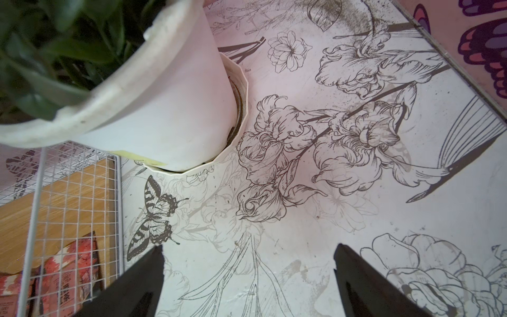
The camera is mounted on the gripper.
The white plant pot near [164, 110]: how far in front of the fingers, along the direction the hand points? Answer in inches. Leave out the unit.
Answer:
2.0
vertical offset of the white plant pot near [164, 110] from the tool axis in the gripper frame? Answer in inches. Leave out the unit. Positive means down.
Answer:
-2.4
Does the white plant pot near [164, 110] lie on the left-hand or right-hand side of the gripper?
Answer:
left
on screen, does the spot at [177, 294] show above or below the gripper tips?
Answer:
below
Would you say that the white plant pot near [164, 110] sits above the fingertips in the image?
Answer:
yes
